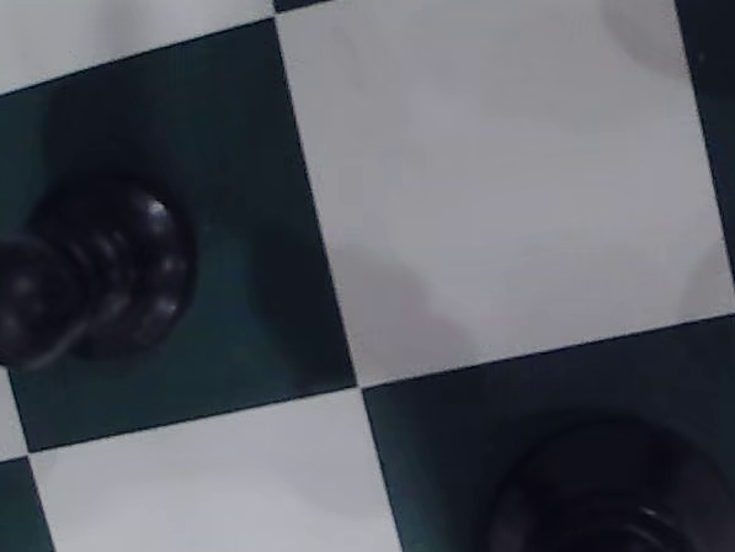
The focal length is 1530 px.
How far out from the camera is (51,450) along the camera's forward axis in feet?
0.514

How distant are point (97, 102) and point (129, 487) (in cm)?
4.0

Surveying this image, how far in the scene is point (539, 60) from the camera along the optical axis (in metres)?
0.142

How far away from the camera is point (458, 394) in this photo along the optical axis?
14.8cm

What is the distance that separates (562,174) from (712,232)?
1.5cm

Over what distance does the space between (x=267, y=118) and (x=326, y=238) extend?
0.043 feet

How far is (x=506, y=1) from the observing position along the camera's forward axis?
5.57 inches

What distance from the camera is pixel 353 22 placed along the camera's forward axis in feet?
0.473

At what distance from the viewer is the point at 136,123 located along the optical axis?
0.149 metres

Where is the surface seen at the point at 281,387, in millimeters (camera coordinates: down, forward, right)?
(11, 151, -9)

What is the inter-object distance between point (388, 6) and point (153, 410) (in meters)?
0.047

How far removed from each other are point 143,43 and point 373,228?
3.0cm

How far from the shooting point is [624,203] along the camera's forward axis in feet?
0.467

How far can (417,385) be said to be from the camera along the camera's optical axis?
14.8 cm

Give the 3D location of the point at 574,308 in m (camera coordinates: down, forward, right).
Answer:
(0.003, 0.145, 0.020)

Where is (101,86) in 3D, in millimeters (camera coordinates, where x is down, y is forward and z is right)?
(-19, 150, -27)

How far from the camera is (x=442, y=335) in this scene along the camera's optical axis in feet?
0.483

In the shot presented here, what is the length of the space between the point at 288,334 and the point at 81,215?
24 millimetres
